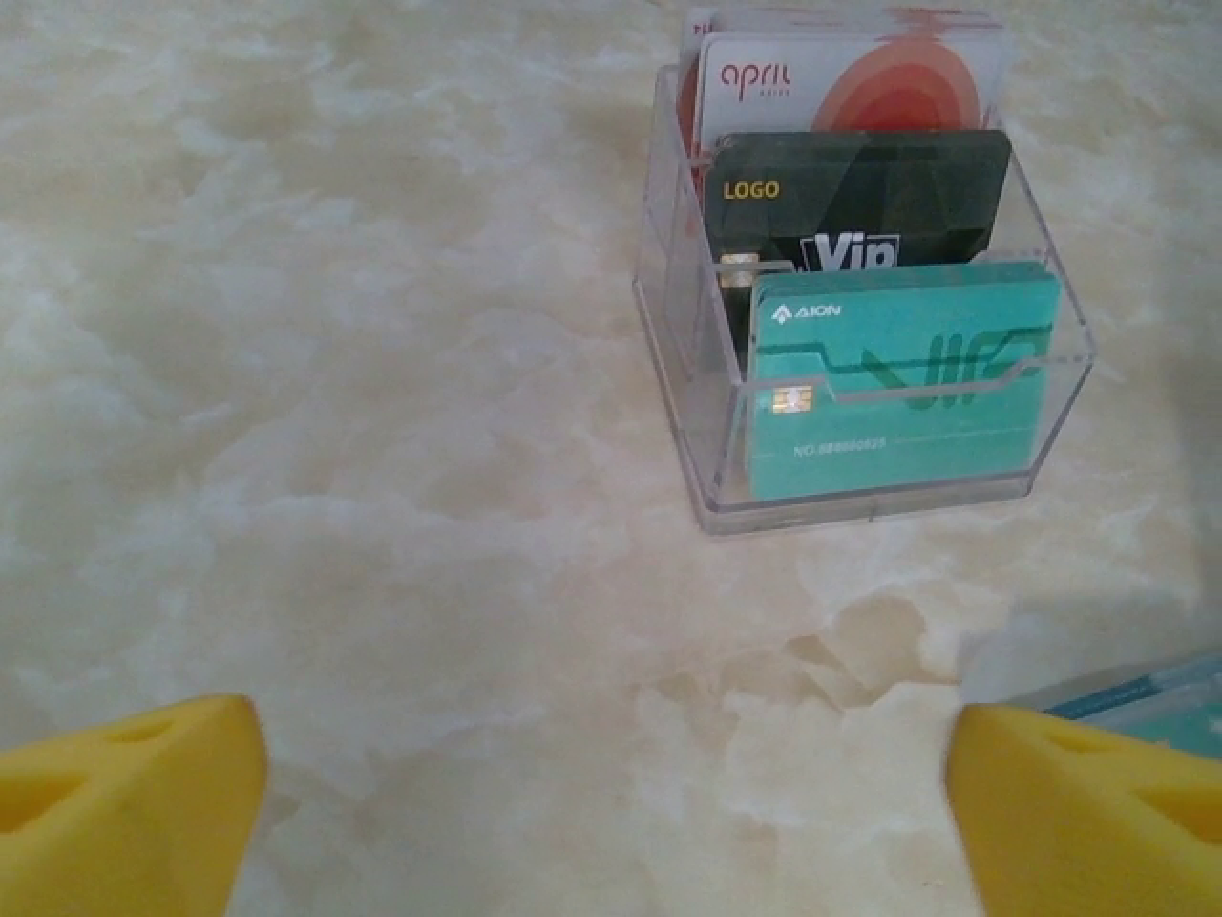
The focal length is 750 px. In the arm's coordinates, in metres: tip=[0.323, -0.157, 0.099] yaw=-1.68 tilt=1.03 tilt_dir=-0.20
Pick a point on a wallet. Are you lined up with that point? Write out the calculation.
Wallet: pixel (1146, 694)
Going straight down, the gripper lands at: (545, 828)
Offset right in the picture ~ 0.154 m
Offset up in the picture ~ 0.034 m
Picture right, in the arm's axes = (cos(yaw), sin(yaw)) = (cos(-1.68), sin(-1.68)) = (-0.109, -0.994)
Picture up, in the arm's axes = (-sin(yaw), cos(yaw)) = (0.994, -0.109)
Move = offset right * picture right + offset up * picture up = 0.154 * (-0.109, -0.994) + 0.034 * (0.994, -0.109) = (0.017, -0.157) m
Target = tip + move = (0.323, -0.157) + (0.017, -0.157) = (0.340, -0.314) m
Distance to move = sqrt(0.017**2 + (-0.157)**2) = 0.158 m
Lined up (within 0.02 m)? 0.158 >= 0.02, so no
